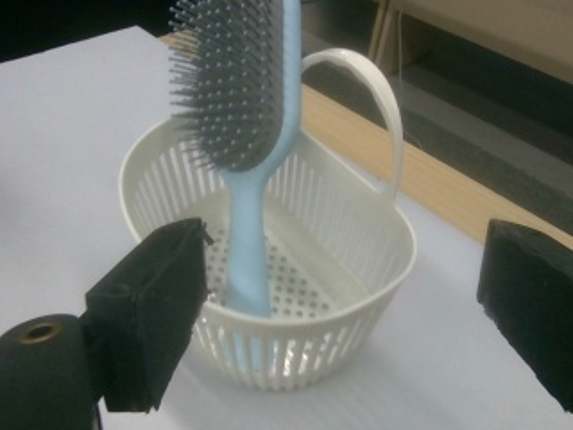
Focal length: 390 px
Prompt: Could you check if the light blue hairbrush at [242, 135] is closer to the camera than 8.7 cm?
Response: No.

Prompt: How far would I have to move to get from the white slatted basket at [287, 344] to pixel [337, 27] in a straight line (cm)?
Response: 205.2 cm.

Prompt: Which is more close to camera, pixel [237, 180] or the white slatted basket at [287, 344]?
Response: The white slatted basket at [287, 344].

Prompt: How far is pixel [507, 94] from where the picture was taken (cm)?
Response: 185.3 cm.

Prompt: distance camera pixel [18, 257]
(in cm)
Response: 28.5 cm.

Prompt: Give me the depth of pixel [403, 357]. (in cm)
Response: 25.2 cm.

Prompt: Is the separation between pixel [337, 27] and the camera under 130 cm?
Response: No.

Prompt: Nearer to camera: pixel [61, 255], or pixel [487, 377]?
Response: Pixel [487, 377].

